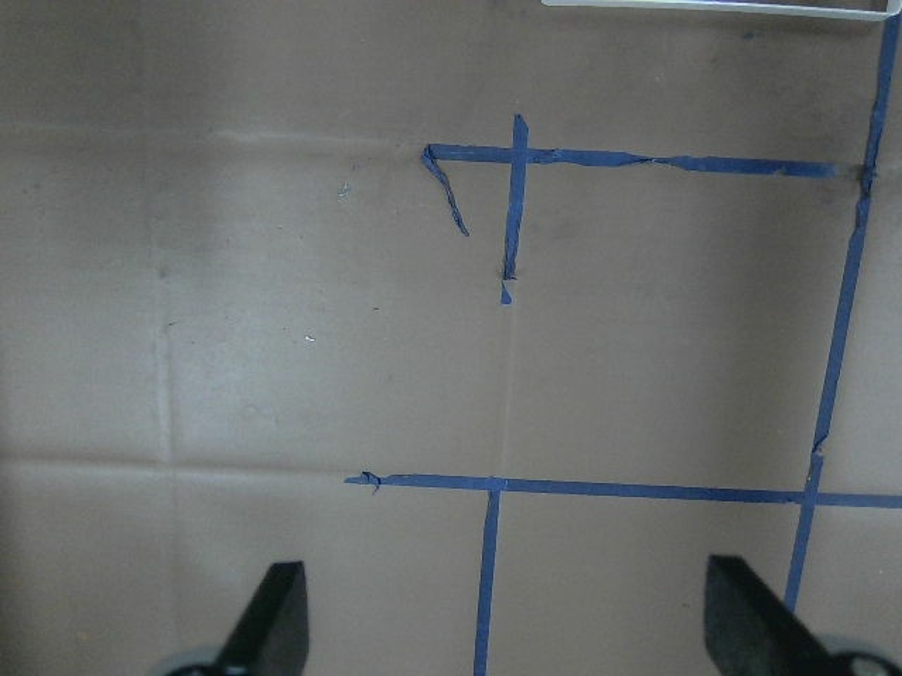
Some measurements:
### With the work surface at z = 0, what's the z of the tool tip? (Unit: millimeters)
314 mm

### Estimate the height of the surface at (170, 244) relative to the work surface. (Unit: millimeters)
0 mm

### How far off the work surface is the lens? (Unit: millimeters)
458 mm

